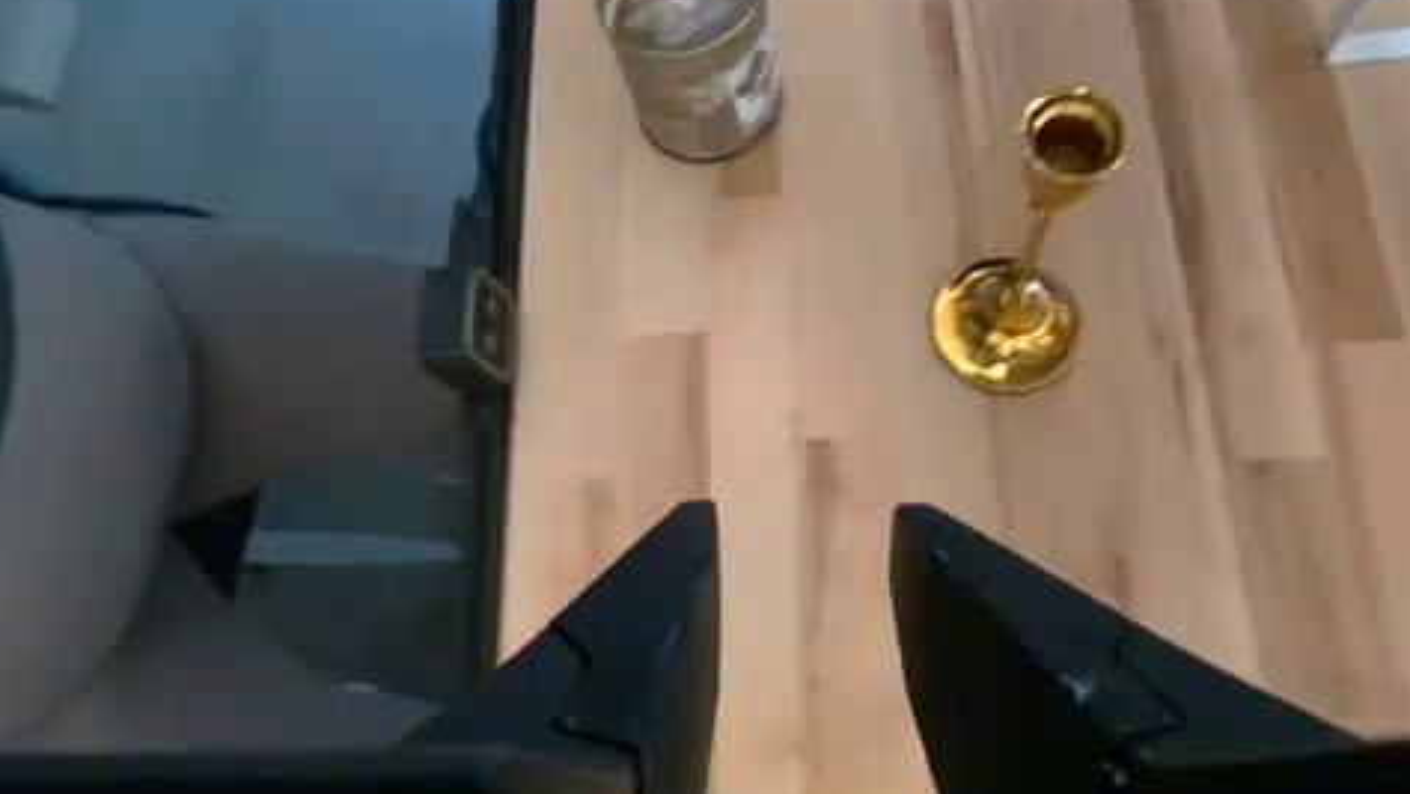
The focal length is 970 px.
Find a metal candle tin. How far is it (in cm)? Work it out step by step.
Position in the image: (682, 4)
Endpoints: (616, 53), (766, 28)
Apparent span = √((766 − 616)² + (53 − 28)²) = 152 px
True span ≈ 6.7 cm
Distance from the camera = focal length × true span ÷ apparent span = 970 × 6.7 ÷ 152 = 42.8 cm
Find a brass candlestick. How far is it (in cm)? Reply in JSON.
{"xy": [1003, 316], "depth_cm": 43.3}
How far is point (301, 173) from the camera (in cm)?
148.7
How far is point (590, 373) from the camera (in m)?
0.466
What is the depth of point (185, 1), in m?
1.647
